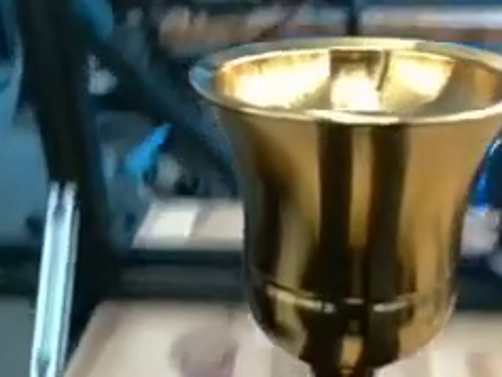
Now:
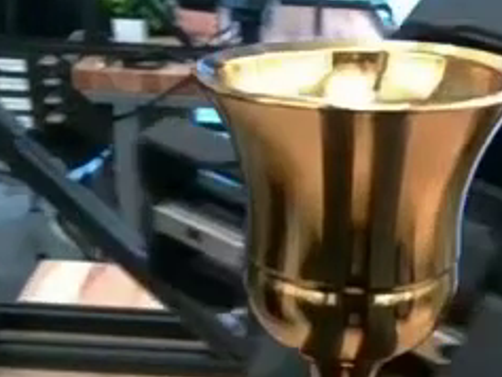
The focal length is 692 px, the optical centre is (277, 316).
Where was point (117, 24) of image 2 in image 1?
out of view
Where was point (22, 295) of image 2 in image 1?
[139, 235]
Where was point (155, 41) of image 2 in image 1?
out of view
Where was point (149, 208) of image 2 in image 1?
hidden
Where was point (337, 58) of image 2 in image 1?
moved
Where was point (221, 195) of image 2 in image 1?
hidden
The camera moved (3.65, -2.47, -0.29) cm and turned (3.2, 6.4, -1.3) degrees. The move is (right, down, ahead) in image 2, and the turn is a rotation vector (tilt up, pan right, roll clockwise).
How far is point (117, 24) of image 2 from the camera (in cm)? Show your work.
Match in image 1: out of view, so can't triangulate
Depth by eye ≈ 154.0 cm
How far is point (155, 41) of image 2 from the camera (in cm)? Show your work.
Match in image 1: out of view, so can't triangulate
Depth by eye ≈ 154.9 cm
